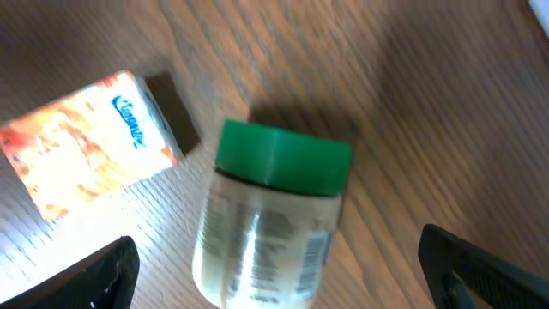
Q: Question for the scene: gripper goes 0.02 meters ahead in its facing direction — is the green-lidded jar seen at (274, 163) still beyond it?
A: yep
